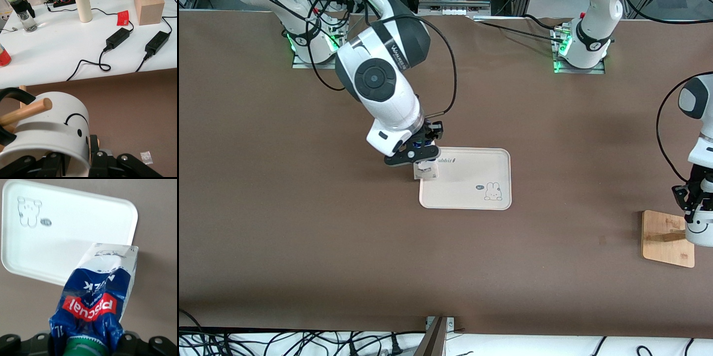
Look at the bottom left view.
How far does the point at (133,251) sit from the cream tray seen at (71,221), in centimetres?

Around 20 centimetres.

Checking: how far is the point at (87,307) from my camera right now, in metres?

Roughly 0.14 metres from the viewpoint.

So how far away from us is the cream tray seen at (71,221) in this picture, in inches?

Maybe 15 inches.

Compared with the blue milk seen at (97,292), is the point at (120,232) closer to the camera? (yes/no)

No

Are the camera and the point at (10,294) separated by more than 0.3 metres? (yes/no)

Yes

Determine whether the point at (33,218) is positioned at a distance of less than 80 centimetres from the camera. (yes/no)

Yes

